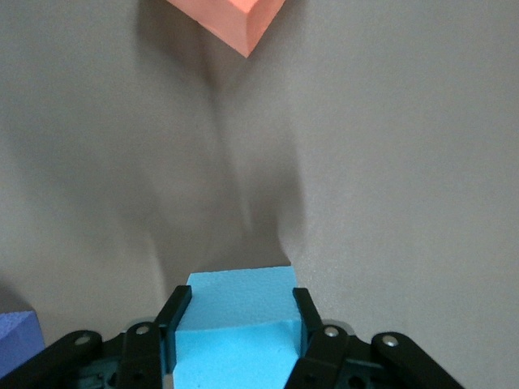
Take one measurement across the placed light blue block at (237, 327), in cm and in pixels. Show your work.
Actual span ≈ 5.1 cm
Edges: (178, 327), (300, 327)
Apparent span = 300 - 178 = 122 px
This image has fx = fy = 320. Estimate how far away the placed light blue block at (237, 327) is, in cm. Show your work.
Distance = focal length · actual span / apparent span = 320 · 5.1 / 122 = 13.4 cm
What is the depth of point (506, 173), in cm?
18.4
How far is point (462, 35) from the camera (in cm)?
16.6
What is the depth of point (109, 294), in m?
0.180
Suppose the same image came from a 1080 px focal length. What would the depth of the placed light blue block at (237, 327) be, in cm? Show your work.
Distance = focal length · actual span / apparent span = 1080 · 5.1 / 122 = 45.1 cm
